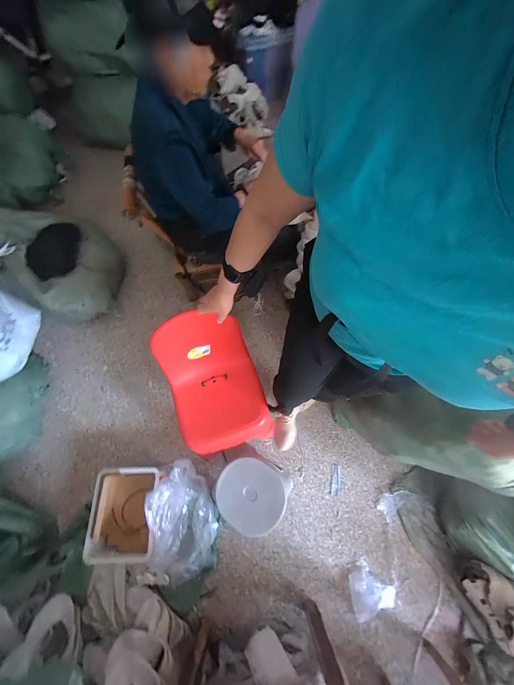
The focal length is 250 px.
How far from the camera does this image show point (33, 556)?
944 mm

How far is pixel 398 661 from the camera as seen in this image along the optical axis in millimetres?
907

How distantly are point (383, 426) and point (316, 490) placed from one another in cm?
49.1

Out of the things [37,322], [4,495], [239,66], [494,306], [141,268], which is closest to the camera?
[494,306]

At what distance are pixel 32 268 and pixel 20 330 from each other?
0.39 metres

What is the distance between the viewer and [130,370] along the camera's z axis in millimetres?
1383

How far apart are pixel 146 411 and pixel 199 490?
466mm

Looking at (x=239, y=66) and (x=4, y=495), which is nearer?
(x=4, y=495)

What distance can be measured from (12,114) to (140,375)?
1903 mm

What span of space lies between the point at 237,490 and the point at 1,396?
3.623 feet

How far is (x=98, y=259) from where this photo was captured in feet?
4.56

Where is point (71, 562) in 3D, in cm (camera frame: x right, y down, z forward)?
(-67.3, 79.8, 92.4)

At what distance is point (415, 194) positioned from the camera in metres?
0.18

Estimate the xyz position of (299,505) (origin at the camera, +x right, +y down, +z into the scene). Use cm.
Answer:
(18.4, 70.8, 110.5)

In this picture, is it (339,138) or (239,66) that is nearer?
(339,138)

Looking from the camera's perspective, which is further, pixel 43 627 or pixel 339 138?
pixel 43 627

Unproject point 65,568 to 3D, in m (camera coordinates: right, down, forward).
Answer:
(-0.720, 0.854, 0.961)

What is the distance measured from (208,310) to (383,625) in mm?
1324

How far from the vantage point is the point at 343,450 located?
1181 mm

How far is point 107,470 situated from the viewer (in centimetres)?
100.0

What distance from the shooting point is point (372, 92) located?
0.536 feet

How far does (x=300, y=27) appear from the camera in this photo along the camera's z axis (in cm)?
155.3

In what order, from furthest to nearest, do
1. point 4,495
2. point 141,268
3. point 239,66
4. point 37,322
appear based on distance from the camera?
point 239,66 → point 141,268 → point 37,322 → point 4,495
